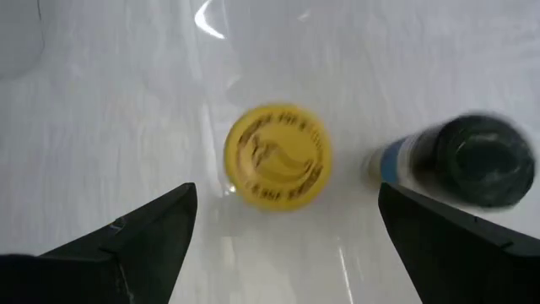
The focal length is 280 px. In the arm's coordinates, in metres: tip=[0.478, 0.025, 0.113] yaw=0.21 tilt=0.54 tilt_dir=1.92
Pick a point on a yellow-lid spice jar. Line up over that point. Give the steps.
Yellow-lid spice jar: at (278, 156)
Spot straight below the gripper: (294, 197)
Gap right in the image: about -0.006 m
Gap up in the image: about 0.018 m
Image right, in the arm's axes = (cos(yaw), sin(yaw)) = (cos(0.21), sin(0.21)) = (0.978, 0.208)
Image up, in the arm's axes = (-sin(yaw), cos(yaw)) = (-0.208, 0.978)
Move = gap right * image right + gap up * image up = -0.006 * (0.978, 0.208) + 0.018 * (-0.208, 0.978) = (-0.010, 0.016) m
Goal = tip + move = (0.478, 0.025) + (-0.010, 0.016) = (0.468, 0.041) m
Distance to move = sqrt((-0.010)^2 + 0.016^2) = 0.019 m
Lined up to begin with (within 0.02 m)? 0.019 < 0.02, so yes
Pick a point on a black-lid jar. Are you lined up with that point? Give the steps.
Black-lid jar: at (480, 163)
Spot straight below the gripper: (294, 197)
Gap right in the image: about 0.082 m
Gap up in the image: about 0.016 m
Image right, in the arm's axes = (cos(yaw), sin(yaw)) = (cos(0.21), sin(0.21)) = (0.978, 0.208)
Image up, in the arm's axes = (-sin(yaw), cos(yaw)) = (-0.208, 0.978)
Move = gap right * image right + gap up * image up = 0.082 * (0.978, 0.208) + 0.016 * (-0.208, 0.978) = (0.077, 0.033) m
Goal = tip + move = (0.478, 0.025) + (0.077, 0.033) = (0.555, 0.058) m
Distance to move = sqrt(0.077^2 + 0.033^2) = 0.084 m
Lined up (within 0.02 m)? 0.084 >= 0.02, so no
